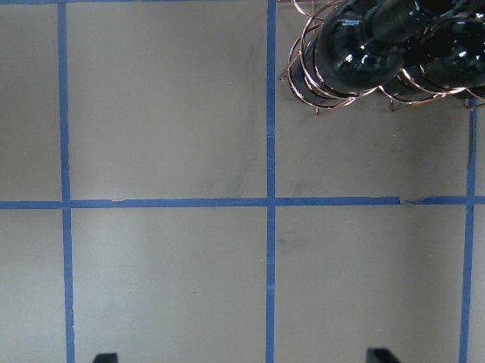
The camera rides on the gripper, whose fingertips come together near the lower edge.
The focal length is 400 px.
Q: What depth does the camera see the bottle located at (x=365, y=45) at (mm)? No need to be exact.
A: 291
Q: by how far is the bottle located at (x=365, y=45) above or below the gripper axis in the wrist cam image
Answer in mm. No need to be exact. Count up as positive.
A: 165
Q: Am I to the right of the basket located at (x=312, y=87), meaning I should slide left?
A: No
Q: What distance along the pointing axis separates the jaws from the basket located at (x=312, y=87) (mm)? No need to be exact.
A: 242
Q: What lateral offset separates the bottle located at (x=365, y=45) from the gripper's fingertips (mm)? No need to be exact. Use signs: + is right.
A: 100
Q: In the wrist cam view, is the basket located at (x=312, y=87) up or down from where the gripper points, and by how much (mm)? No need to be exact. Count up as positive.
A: 154
